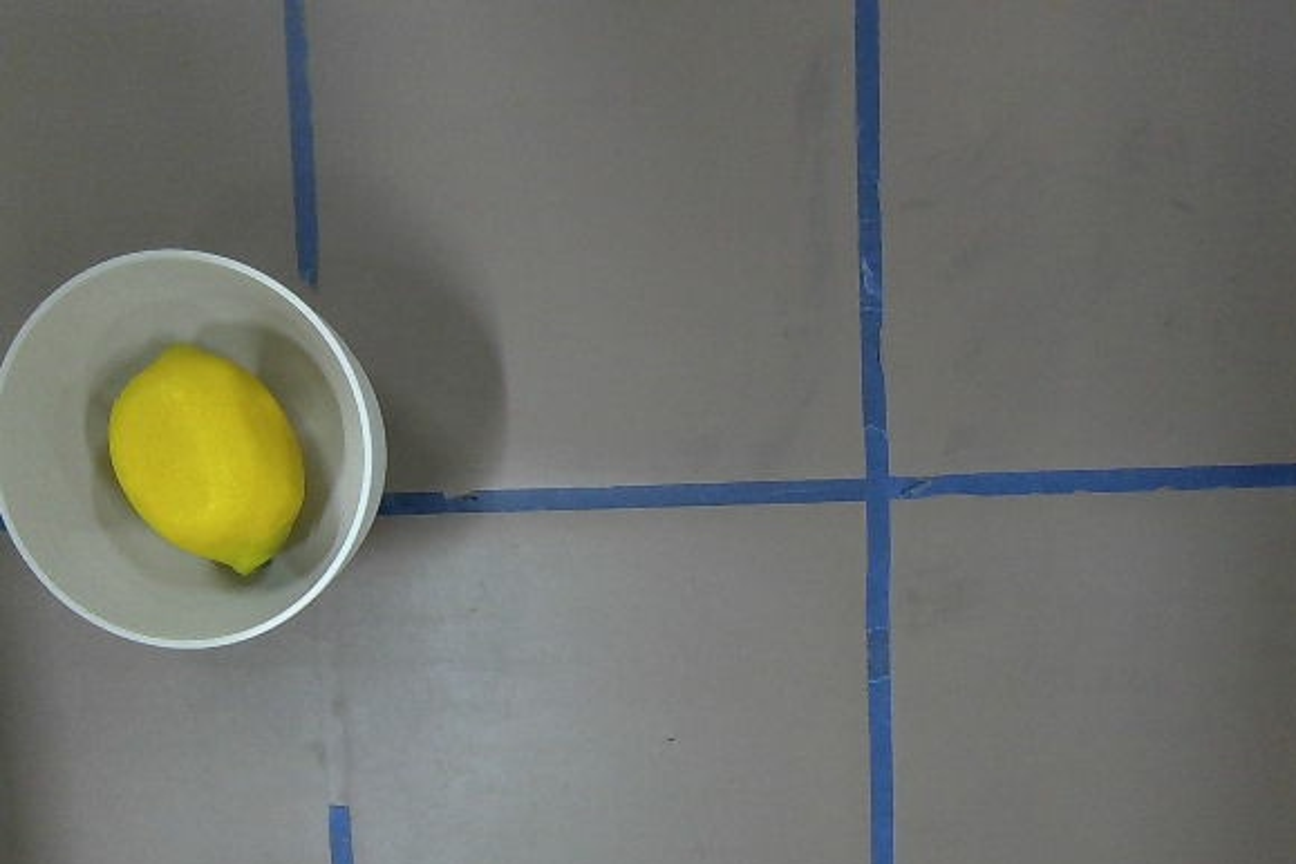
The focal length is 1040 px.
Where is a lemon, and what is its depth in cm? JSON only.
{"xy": [209, 459], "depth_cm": 40.5}
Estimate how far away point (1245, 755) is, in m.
0.45
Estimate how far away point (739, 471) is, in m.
0.45
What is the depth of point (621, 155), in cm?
44.2
